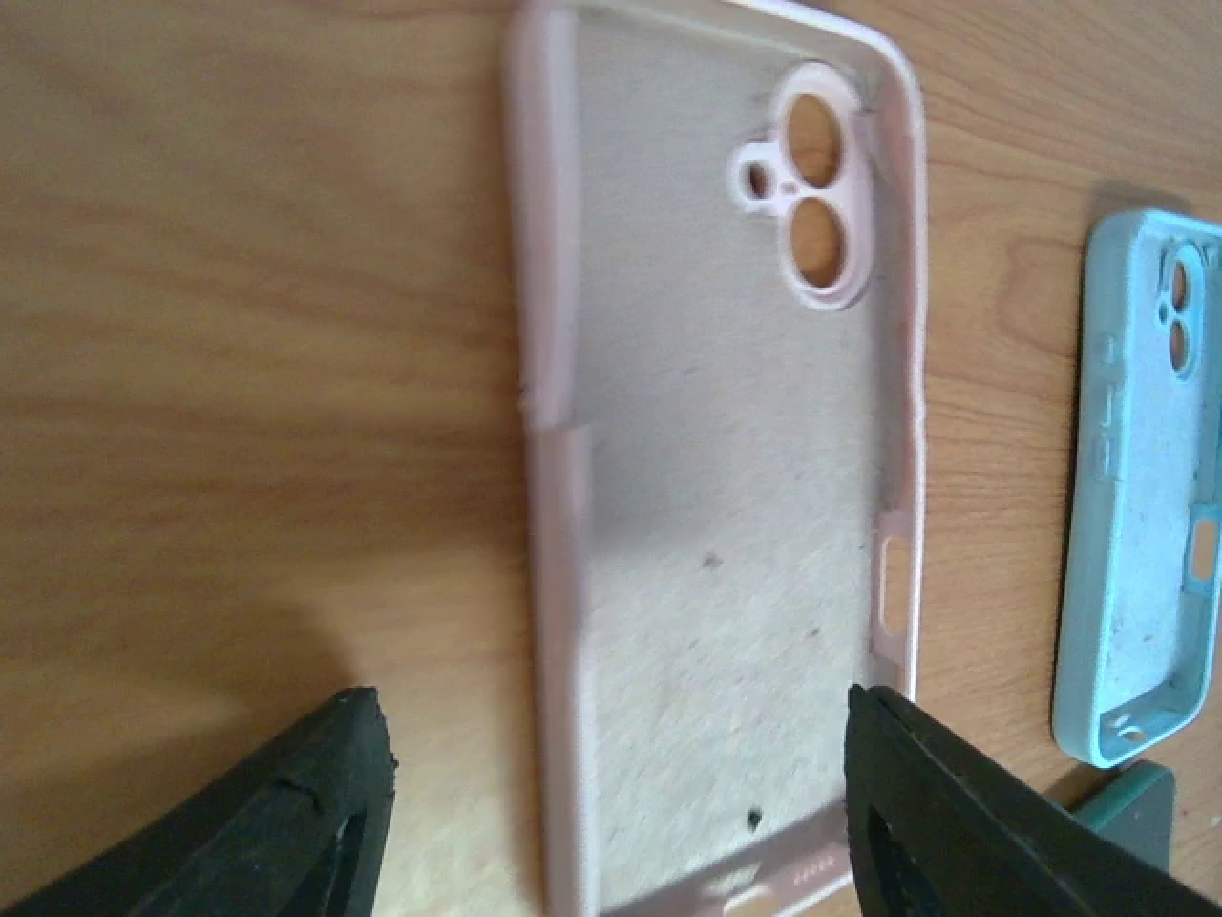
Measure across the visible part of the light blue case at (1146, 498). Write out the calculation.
Real size ≈ 15.0 cm
Opposite edges: (1128, 757), (1167, 213)
Apparent size = √((1167 − 1128)² + (757 − 213)²) = 545 px
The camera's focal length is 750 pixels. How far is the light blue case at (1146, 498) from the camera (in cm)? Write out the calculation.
Depth = focal length × real size / apparent size = 750 × 15.0 / 545 = 20.6 cm
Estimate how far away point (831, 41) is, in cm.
12.9
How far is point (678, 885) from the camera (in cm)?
12.8
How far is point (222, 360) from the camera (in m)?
0.084
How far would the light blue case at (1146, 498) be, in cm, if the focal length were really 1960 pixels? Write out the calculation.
Depth = focal length × real size / apparent size = 1960 × 15.0 / 545 = 53.9 cm
